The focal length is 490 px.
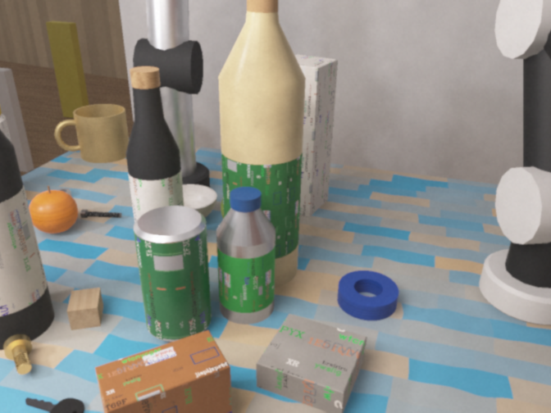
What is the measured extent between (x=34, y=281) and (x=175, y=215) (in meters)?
0.149

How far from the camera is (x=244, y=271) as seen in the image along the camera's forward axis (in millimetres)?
483

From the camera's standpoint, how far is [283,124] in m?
0.482

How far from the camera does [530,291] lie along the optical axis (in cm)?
51.2

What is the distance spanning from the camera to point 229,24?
995 millimetres

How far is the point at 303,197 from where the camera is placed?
0.712m

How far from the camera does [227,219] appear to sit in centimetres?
48.1

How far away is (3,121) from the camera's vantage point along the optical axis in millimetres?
682

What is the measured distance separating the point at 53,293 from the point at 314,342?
0.996ft

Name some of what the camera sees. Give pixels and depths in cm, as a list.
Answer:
- block (85, 308): 49.6 cm
- bottle (265, 127): 47.8 cm

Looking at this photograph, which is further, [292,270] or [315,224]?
[315,224]

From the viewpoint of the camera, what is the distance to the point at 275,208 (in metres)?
0.521

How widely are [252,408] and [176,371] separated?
0.283ft

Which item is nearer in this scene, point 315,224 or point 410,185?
point 315,224

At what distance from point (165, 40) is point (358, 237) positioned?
0.374m

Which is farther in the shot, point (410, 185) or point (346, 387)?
point (410, 185)

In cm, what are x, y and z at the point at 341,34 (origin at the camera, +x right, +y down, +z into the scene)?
(12.7, -33.1, 94.0)

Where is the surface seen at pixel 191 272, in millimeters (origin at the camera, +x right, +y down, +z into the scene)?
(-77, 61, 456)
